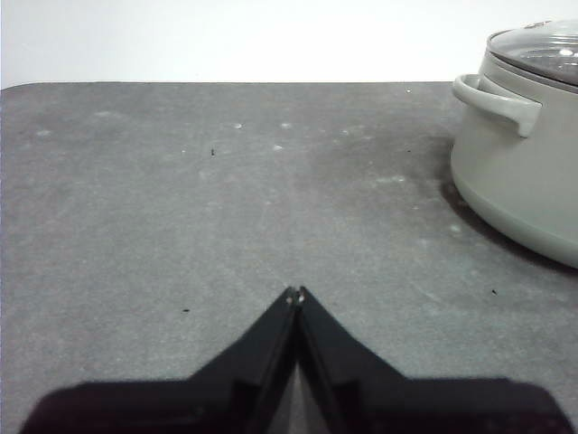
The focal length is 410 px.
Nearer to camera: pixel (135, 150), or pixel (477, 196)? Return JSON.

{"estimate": "pixel (477, 196)"}

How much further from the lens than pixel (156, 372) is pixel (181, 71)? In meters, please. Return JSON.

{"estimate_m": 0.454}

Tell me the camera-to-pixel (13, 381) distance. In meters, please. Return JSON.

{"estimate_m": 0.229}

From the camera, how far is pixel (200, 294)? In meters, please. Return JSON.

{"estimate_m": 0.287}

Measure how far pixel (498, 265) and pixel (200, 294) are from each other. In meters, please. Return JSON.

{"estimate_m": 0.228}

